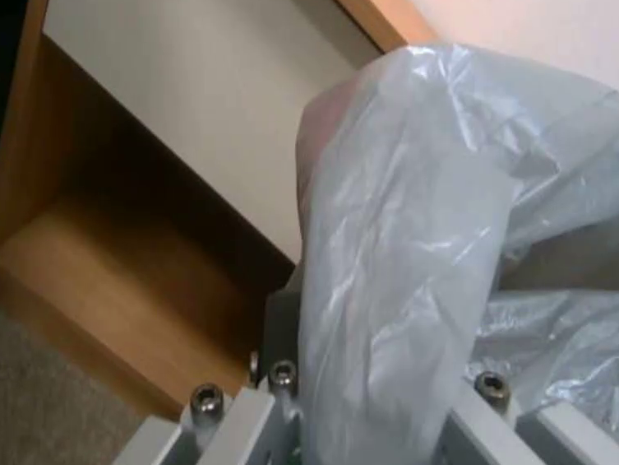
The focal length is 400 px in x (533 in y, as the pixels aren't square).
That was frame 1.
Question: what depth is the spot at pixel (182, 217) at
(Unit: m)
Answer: 0.625m

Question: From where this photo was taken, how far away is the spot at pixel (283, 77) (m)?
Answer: 0.300m

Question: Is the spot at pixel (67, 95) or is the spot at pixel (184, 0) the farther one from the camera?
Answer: the spot at pixel (67, 95)

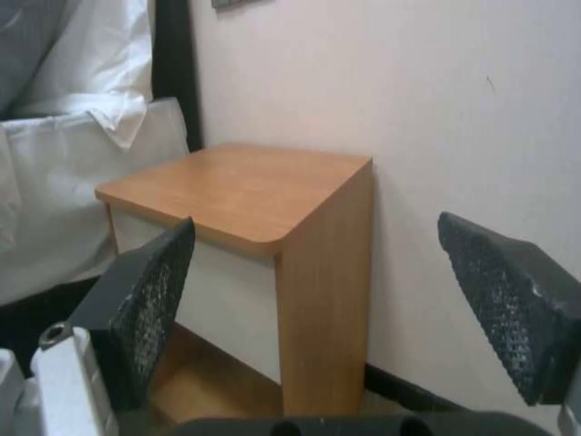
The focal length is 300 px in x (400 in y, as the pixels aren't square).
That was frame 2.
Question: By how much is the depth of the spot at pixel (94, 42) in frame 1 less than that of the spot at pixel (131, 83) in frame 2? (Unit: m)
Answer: 0.332m

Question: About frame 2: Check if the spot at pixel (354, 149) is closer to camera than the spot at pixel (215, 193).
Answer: no

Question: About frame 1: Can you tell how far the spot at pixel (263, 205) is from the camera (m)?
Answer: 0.342m

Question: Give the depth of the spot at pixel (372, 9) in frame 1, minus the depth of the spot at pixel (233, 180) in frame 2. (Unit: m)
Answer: -0.244m

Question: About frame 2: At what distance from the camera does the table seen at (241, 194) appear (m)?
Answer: 0.450m

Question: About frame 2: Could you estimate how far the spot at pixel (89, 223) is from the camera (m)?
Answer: 0.575m

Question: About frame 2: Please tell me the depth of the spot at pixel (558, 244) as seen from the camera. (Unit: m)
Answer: 0.468m

